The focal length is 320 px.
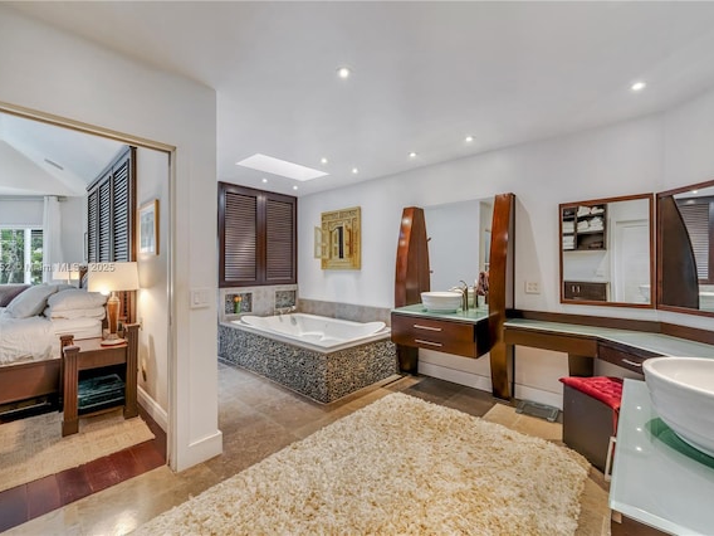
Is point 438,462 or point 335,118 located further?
point 335,118

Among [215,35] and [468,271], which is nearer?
[215,35]

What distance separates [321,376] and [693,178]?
3147mm

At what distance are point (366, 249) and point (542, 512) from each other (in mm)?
3169

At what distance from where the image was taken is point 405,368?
3.68 metres

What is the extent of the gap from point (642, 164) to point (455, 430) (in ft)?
8.19

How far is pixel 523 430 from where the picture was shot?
2.46 m

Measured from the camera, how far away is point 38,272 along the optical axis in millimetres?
3151

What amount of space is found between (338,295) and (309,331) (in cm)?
72

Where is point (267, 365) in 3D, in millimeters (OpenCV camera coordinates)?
(-995, 1074, 3525)

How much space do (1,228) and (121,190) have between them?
0.93 meters

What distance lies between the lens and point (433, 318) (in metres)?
2.94

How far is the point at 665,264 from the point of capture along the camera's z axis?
7.73ft

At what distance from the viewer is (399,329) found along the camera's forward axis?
3.14 m

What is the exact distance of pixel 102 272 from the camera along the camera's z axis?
264 centimetres

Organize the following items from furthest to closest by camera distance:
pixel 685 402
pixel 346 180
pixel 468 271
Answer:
pixel 346 180, pixel 468 271, pixel 685 402

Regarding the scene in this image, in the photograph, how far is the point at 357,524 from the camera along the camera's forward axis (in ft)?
5.05

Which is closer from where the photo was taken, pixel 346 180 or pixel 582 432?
pixel 582 432

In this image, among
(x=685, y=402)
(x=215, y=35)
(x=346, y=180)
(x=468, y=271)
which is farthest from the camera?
(x=346, y=180)

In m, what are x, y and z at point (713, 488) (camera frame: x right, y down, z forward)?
(0.71, 0.44, 0.64)

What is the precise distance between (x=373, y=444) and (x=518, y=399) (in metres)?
1.62

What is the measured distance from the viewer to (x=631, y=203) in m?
2.52

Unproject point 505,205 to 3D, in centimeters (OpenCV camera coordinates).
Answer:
(137, -57, 295)
